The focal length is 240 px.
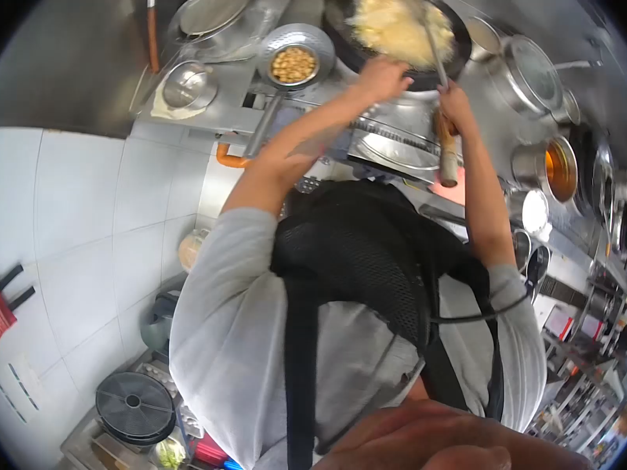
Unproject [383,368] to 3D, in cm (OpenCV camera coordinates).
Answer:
(5.5, 10.5, 16.2)

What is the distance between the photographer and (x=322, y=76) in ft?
1.961

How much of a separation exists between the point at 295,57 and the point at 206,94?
298 mm

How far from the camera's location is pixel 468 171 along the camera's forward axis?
14.42 inches

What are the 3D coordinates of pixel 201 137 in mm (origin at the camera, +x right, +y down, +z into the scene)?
(-645, -571, 1200)

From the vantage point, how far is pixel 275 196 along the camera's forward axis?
1.021ft

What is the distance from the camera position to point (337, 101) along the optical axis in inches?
14.00

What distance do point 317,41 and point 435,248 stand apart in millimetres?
691

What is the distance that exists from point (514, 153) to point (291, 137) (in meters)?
0.873

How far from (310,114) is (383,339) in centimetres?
33.1

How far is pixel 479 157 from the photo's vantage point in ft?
1.118

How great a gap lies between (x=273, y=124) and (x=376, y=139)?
284 millimetres

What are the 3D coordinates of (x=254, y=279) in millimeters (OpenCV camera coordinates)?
(-55, 41, 216)

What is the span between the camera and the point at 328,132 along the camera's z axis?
1.189 ft

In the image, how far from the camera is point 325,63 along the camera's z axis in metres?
0.577

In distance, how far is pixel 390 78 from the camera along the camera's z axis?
366 millimetres

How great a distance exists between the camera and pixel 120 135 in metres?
0.636
